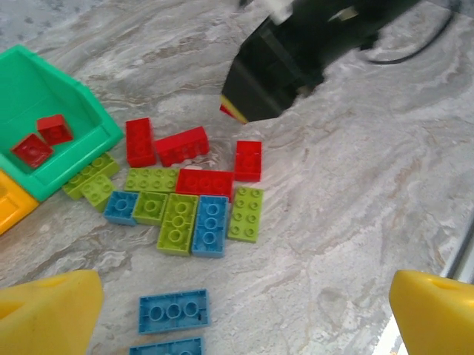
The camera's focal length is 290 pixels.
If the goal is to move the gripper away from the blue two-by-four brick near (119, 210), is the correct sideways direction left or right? Right.
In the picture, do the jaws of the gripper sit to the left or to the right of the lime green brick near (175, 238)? Right.
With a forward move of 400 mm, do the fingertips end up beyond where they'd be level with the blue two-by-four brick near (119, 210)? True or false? True.
